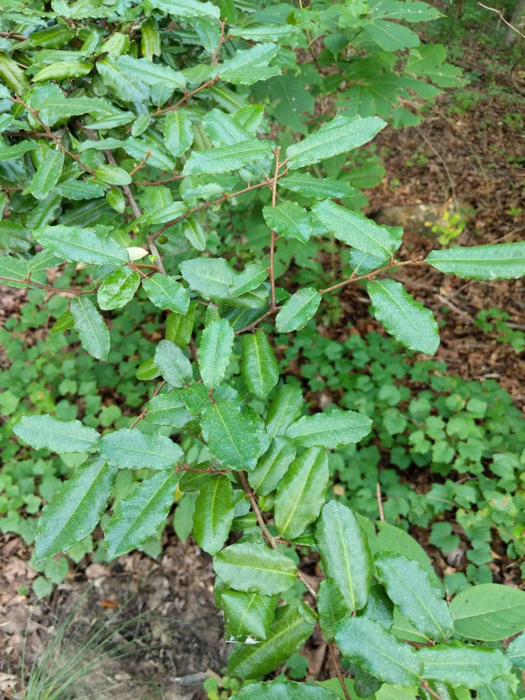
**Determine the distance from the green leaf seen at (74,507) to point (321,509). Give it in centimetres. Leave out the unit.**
16.9

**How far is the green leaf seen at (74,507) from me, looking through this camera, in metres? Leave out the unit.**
0.364

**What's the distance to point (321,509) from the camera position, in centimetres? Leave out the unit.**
37.3

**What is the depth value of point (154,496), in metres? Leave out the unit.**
0.361

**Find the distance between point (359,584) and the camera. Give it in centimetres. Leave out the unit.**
35.1

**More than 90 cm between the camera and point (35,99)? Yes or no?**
no

